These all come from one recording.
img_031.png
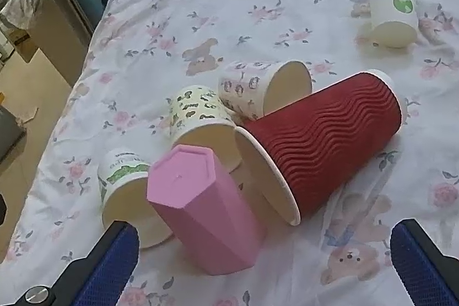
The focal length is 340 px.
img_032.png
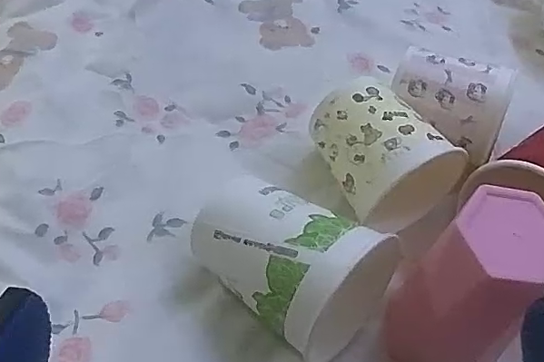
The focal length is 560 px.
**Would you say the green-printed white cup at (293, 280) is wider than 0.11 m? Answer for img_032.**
no

